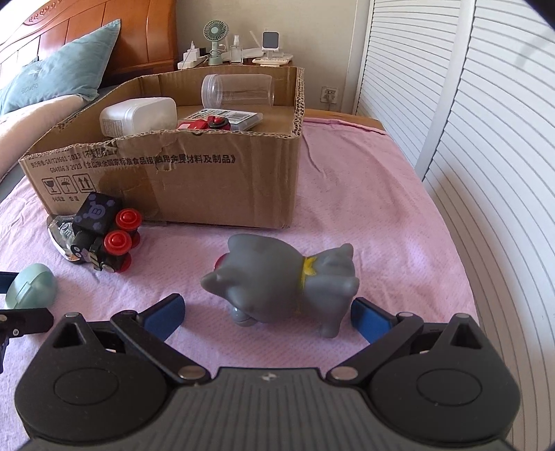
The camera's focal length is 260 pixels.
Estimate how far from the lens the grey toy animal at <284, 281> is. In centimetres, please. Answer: Approximately 12.1 cm.
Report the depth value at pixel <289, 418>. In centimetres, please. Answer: It's about 4.2 cm away.
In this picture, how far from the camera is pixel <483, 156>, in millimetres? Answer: Close to 307 mm.
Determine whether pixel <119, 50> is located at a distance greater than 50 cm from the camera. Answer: Yes.
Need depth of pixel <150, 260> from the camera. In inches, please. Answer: Looks like 6.7 in.
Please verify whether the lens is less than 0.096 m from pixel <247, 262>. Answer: No.
